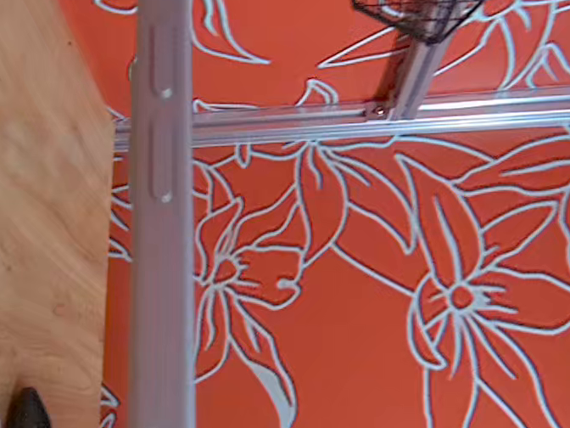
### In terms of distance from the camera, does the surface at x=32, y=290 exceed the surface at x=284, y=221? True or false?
False.

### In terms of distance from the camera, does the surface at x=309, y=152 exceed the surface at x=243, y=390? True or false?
True.

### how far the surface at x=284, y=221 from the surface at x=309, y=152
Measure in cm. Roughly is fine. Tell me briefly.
Around 10 centimeters.

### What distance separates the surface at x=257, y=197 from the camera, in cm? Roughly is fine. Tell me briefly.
It's 84 centimeters away.

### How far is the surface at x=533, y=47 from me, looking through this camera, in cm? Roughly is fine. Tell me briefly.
79 centimeters or so.

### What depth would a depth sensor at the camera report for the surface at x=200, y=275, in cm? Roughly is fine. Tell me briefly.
I'd say 79 centimeters.

